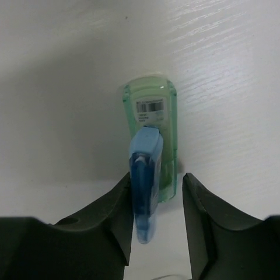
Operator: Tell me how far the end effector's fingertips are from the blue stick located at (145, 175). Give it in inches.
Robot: 1.8 inches
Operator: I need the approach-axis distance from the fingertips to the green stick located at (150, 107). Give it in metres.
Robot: 0.005 metres
